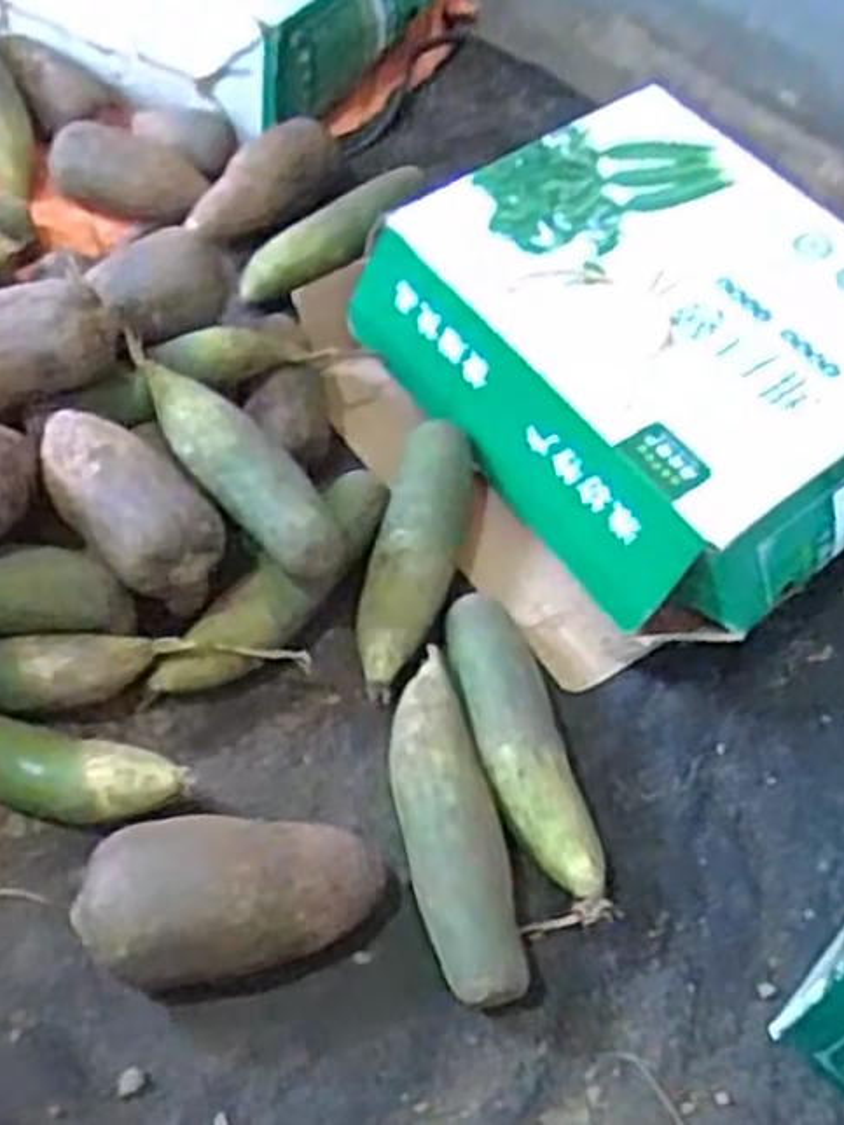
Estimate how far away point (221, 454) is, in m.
0.782
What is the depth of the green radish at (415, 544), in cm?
83.4
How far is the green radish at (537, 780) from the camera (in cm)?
76.2
